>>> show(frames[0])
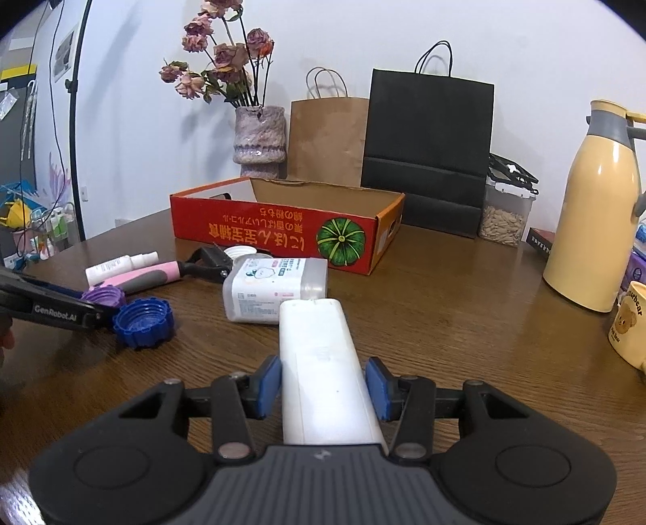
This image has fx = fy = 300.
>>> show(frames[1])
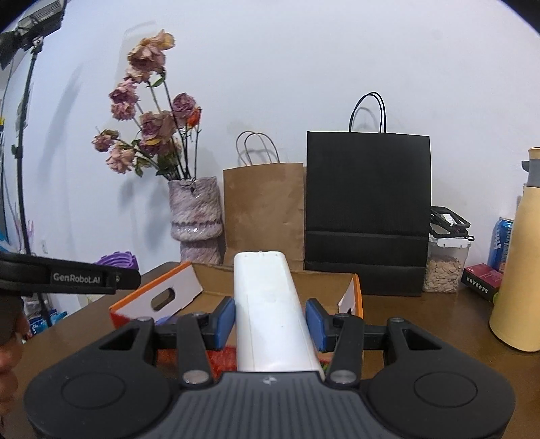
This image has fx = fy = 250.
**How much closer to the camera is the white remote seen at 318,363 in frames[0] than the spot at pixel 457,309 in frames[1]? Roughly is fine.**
24 cm

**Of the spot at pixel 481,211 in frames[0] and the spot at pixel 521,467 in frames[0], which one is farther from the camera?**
the spot at pixel 481,211 in frames[0]

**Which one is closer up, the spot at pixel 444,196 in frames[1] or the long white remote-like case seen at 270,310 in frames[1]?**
the long white remote-like case seen at 270,310 in frames[1]

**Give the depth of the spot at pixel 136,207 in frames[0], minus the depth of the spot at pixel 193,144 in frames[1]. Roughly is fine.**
43 cm

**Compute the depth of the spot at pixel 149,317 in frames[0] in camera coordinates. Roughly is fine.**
23 cm

